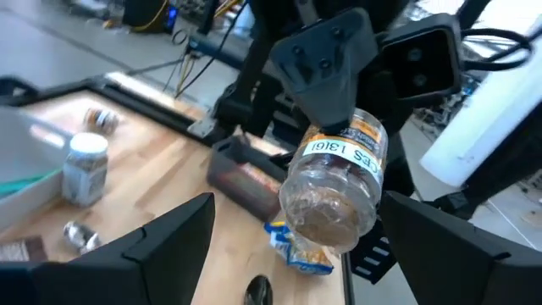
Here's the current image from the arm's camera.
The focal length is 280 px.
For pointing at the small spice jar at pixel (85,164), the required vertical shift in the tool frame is down.
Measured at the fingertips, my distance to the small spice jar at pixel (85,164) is 39 centimetres.
